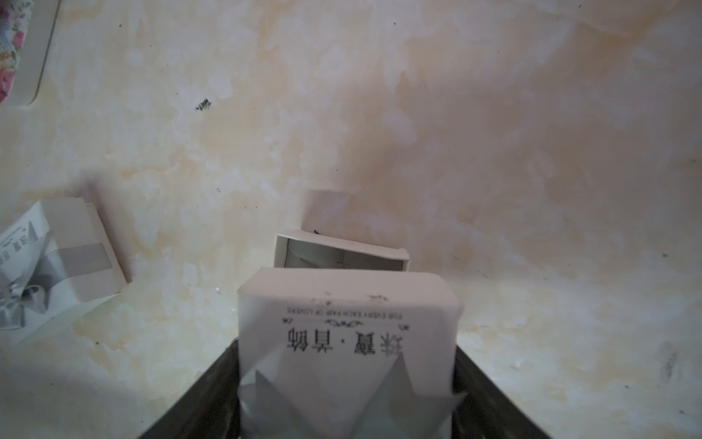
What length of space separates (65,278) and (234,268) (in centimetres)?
10.9

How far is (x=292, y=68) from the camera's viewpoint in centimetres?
16.6

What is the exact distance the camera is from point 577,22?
131 millimetres

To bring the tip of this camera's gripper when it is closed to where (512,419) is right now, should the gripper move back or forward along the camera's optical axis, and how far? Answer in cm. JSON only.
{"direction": "back", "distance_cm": 3.7}

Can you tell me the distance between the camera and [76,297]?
0.537 feet

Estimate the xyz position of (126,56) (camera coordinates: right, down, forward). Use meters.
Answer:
(-0.172, -0.115, 0.195)

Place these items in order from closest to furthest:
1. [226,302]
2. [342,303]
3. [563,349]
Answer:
1. [342,303]
2. [563,349]
3. [226,302]

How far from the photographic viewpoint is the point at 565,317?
0.443 feet

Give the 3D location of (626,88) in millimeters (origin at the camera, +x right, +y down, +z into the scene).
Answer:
(148, -59, 127)

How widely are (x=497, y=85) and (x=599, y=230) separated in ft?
0.30

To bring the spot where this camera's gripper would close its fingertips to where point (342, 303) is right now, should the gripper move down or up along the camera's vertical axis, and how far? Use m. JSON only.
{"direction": "up", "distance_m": 0.023}

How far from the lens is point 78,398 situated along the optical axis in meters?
0.21

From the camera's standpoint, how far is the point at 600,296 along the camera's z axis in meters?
0.13

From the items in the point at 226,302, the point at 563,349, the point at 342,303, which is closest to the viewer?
the point at 342,303

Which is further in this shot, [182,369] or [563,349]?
[182,369]

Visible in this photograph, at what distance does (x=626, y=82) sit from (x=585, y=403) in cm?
16.0

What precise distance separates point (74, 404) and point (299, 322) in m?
0.28

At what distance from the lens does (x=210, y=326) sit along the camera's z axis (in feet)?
0.60

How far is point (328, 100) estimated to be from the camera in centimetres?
16.1

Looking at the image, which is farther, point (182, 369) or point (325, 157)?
point (182, 369)

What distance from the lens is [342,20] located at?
15.8 centimetres

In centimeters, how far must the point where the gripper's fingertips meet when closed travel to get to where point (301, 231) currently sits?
8.6

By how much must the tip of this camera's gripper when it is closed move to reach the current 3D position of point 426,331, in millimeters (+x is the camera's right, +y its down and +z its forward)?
(27, -15, -16)

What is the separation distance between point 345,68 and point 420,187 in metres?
0.09

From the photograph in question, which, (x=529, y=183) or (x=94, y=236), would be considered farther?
(x=94, y=236)

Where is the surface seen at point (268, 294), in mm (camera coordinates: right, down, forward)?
(-24, 26, 81)

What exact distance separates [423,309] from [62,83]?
325 millimetres
